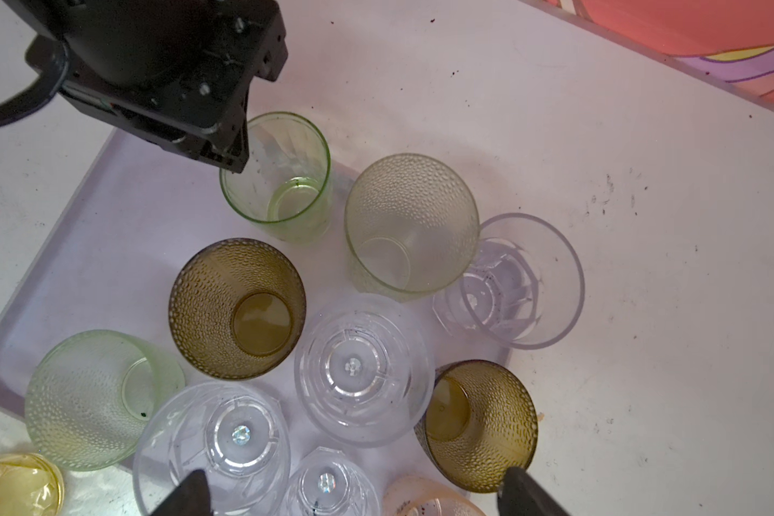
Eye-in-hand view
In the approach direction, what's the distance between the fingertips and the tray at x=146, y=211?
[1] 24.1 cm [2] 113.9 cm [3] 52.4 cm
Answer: 1
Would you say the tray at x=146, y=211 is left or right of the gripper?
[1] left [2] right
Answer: 1
